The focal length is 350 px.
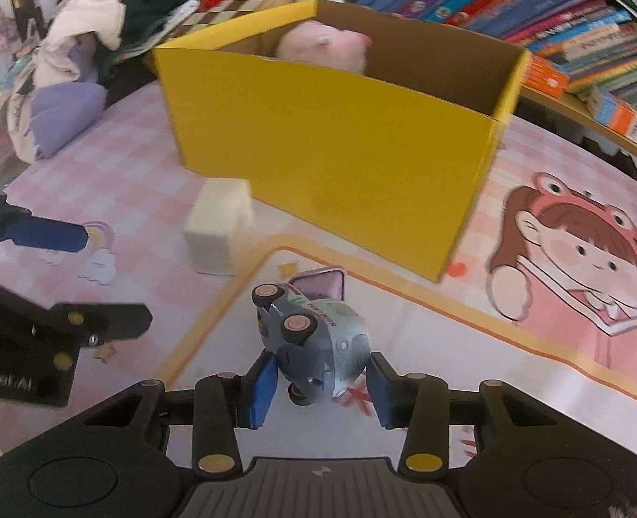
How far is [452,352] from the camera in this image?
0.623 ft

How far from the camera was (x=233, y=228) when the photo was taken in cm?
21.7

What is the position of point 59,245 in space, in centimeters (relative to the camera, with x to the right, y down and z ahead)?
(-16.1, -1.1, 17.6)

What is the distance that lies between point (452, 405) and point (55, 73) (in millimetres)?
591

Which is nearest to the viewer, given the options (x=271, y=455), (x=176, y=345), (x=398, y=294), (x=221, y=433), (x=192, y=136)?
(x=221, y=433)

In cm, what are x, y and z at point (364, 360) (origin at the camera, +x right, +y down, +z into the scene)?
(1.7, 3.7, 12.6)

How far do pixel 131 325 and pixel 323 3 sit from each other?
371 mm

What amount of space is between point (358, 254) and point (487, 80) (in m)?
0.224

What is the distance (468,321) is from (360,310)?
2.70 inches

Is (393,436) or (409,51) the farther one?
(409,51)

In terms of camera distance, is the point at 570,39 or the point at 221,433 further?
the point at 570,39

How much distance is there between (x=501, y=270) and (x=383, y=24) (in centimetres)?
26.8

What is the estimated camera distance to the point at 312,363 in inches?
4.61

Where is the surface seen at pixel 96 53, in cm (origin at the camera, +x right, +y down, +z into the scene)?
(-33.3, -31.6, 38.6)

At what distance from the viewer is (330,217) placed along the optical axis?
0.771ft

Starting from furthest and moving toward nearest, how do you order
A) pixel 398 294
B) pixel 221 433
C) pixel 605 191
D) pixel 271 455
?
pixel 605 191 → pixel 398 294 → pixel 271 455 → pixel 221 433

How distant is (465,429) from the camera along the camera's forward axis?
0.524 ft

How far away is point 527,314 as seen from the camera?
0.205 meters

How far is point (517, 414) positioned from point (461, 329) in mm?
135

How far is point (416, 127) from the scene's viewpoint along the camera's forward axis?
15.2 cm

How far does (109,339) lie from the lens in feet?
0.430

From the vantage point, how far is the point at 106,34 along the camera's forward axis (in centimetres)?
35.5

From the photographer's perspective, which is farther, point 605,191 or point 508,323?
point 605,191
